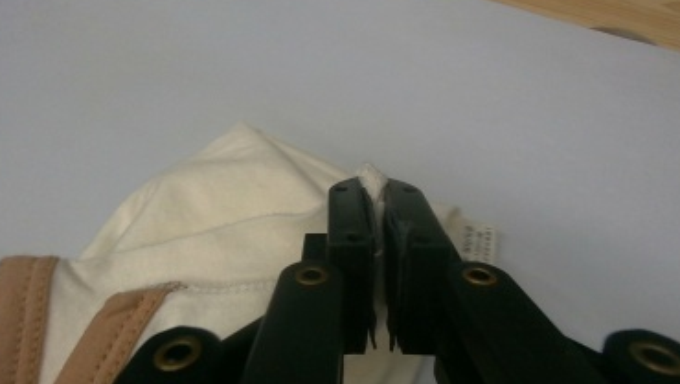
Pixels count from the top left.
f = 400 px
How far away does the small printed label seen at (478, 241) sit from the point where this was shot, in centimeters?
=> It's about 14.3 centimeters away.
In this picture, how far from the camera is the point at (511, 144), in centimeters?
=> Looks like 16.5 centimeters.
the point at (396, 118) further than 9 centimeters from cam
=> yep
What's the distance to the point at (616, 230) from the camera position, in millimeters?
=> 140 millimeters, roughly.
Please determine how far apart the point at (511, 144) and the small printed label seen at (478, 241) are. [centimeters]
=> About 4.9 centimeters, straight-line.
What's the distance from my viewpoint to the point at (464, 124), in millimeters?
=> Its depth is about 174 millimeters.
